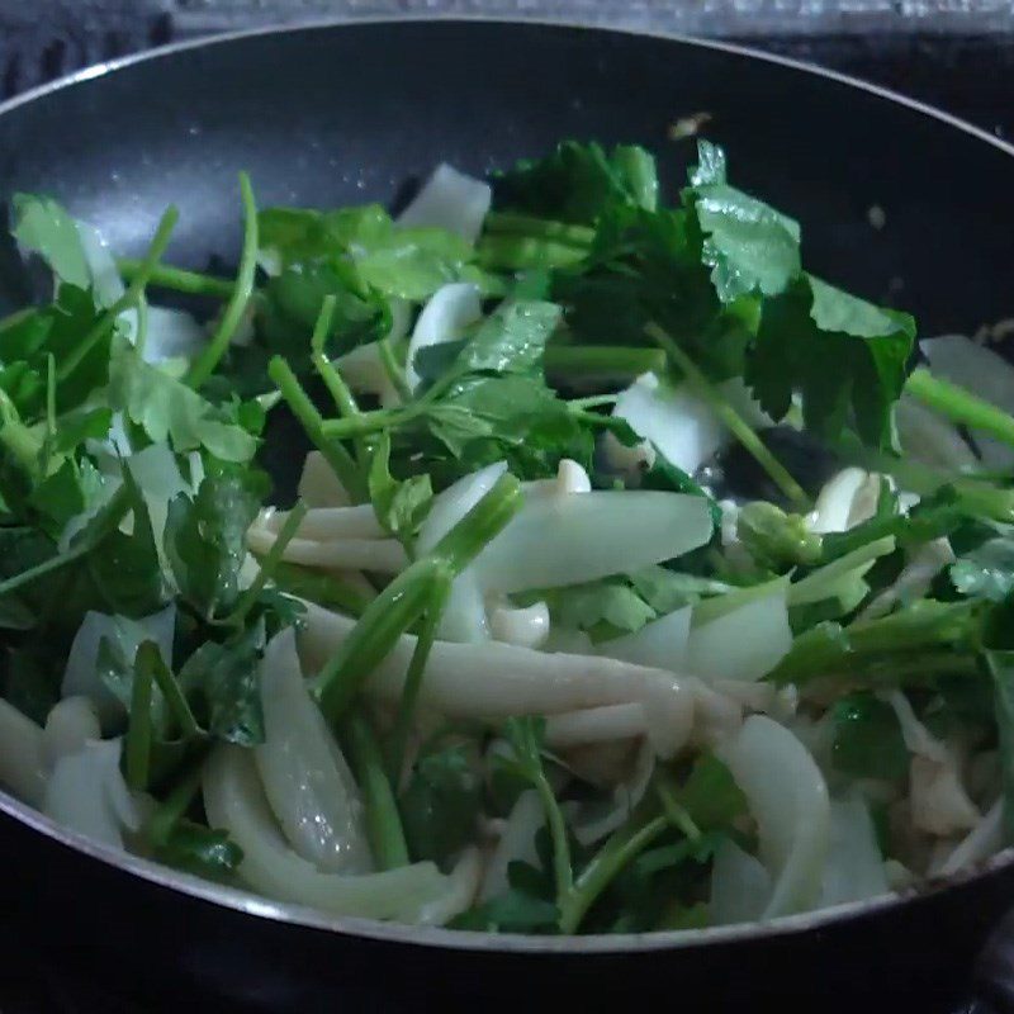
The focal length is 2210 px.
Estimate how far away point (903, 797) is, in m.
0.458
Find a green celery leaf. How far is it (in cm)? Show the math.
Location: (578, 183)
Opposite edges: (493, 189), (655, 175)
Apparent size = √((655 − 493)² + (189 − 175)²) = 163 px
True size ≈ 4.3 cm
Depth = focal length × true size / apparent size = 2210 × 4.3 / 163 = 58.3 cm
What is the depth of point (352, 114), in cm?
59.8
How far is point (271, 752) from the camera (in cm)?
44.7
